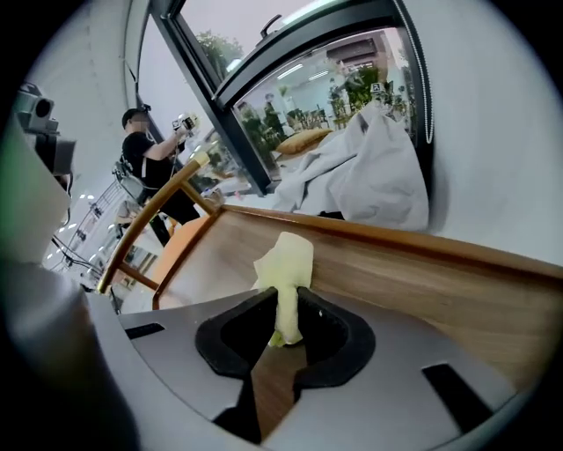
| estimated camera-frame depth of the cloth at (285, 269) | 11.4 centimeters. |
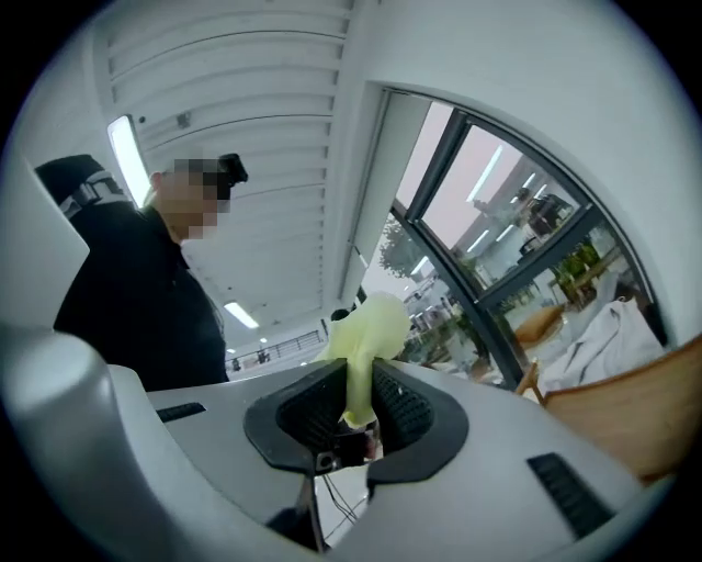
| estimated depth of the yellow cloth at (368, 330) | 11.3 centimeters. |
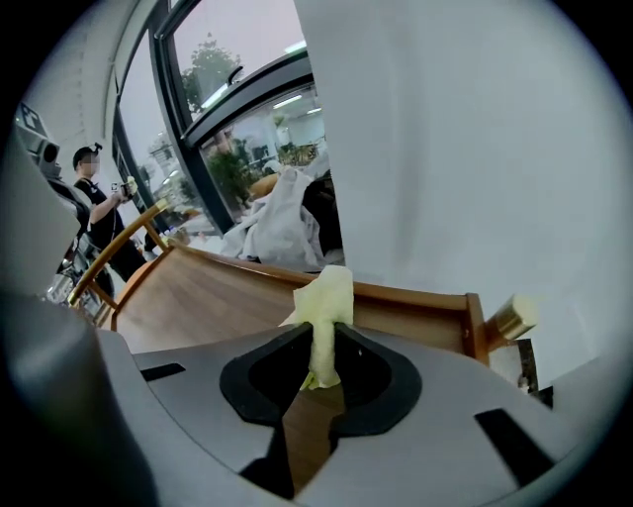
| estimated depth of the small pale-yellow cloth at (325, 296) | 11.3 centimeters. |
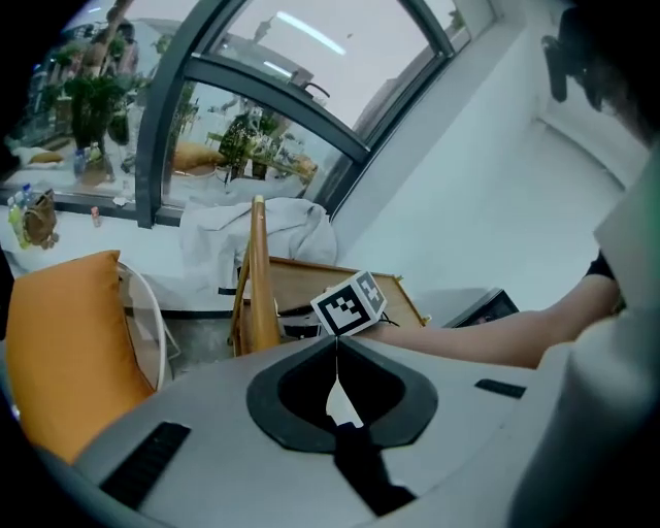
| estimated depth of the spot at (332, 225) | 89.3 centimeters. |
